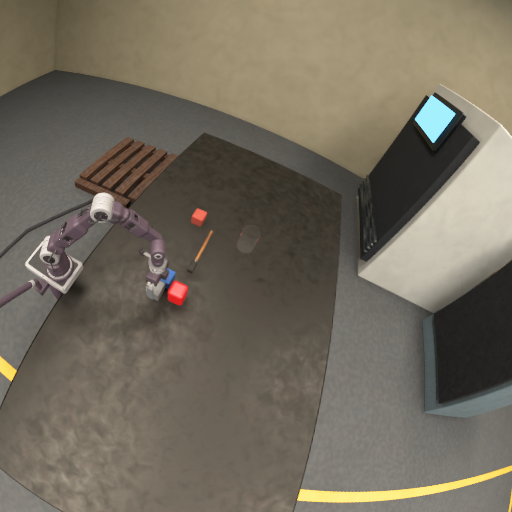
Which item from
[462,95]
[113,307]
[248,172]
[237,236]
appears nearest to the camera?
[113,307]

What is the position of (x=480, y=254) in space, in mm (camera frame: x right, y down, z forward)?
(2391, -16, 2075)

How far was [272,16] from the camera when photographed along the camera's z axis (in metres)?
2.723

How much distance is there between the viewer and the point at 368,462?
164.1 centimetres

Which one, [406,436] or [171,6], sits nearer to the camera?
[406,436]

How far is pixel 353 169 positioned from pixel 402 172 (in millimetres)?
1982

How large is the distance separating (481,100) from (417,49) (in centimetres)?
135.6

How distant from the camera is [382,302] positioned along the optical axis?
9.069 feet

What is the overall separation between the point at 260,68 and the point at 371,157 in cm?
240.0

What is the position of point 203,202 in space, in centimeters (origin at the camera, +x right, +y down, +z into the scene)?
(-31.7, -32.3, 154.0)

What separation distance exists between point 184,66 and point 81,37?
2693mm

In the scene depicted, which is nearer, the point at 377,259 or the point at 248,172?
the point at 248,172

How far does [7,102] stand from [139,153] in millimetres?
3722

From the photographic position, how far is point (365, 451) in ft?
5.582

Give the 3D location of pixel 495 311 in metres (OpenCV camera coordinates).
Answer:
(2.280, 0.528, 1.718)

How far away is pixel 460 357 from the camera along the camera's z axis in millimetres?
1924

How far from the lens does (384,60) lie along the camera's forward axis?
278.3cm

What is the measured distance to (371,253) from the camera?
265.6 cm

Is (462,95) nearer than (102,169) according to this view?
No

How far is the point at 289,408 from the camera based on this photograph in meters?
1.010

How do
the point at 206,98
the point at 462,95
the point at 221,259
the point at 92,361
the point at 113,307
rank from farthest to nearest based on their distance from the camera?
1. the point at 206,98
2. the point at 462,95
3. the point at 221,259
4. the point at 113,307
5. the point at 92,361

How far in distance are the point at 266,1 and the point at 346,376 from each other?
4.872 metres

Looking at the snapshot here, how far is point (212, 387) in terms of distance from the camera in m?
0.970
